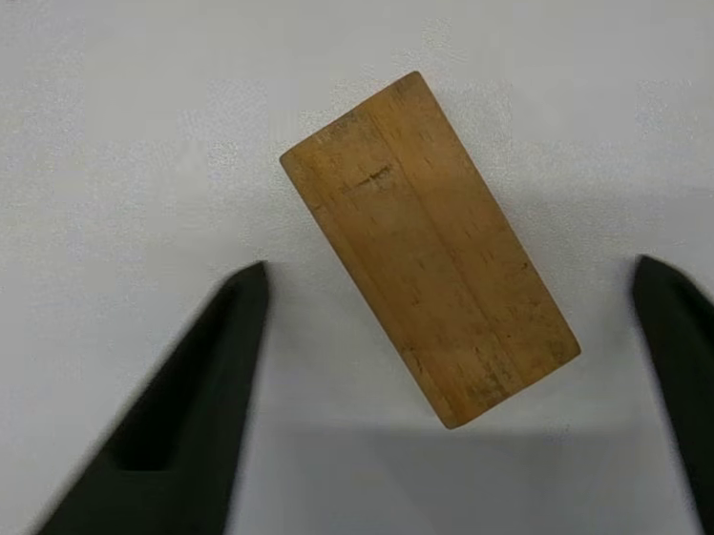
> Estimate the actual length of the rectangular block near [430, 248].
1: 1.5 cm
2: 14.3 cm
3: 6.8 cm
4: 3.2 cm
3
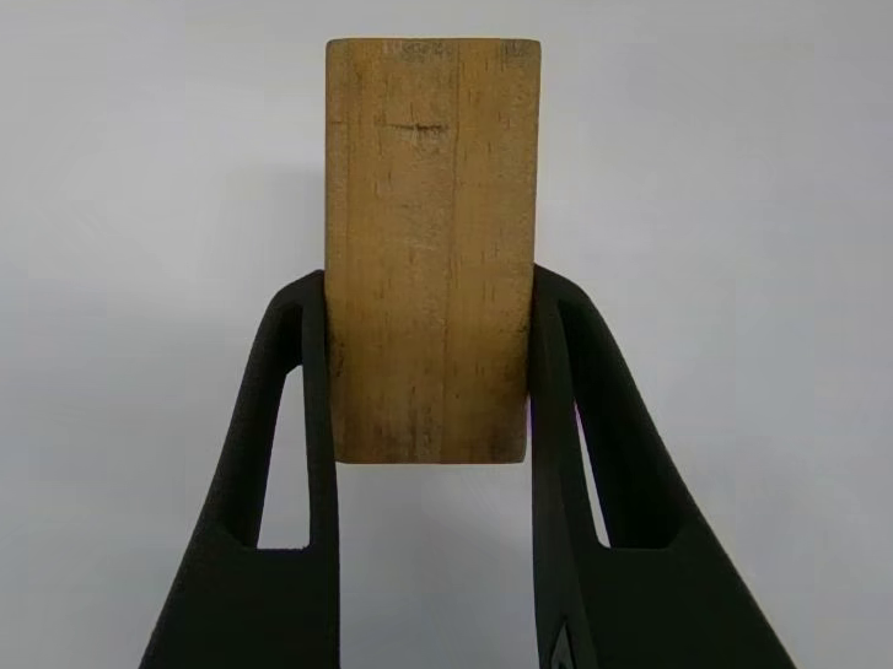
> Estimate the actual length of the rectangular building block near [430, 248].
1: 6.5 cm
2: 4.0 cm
1
